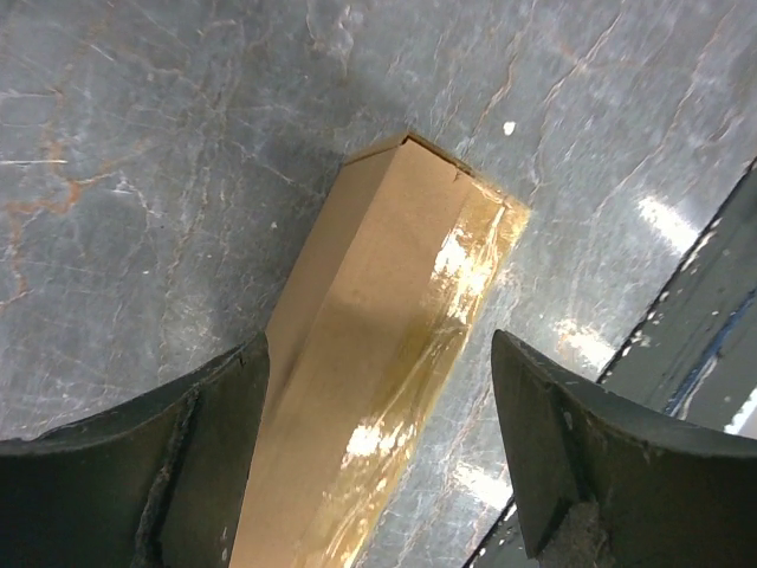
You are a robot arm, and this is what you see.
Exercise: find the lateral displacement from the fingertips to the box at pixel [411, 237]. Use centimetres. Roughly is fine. right by 1
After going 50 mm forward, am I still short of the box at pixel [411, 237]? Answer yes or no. No
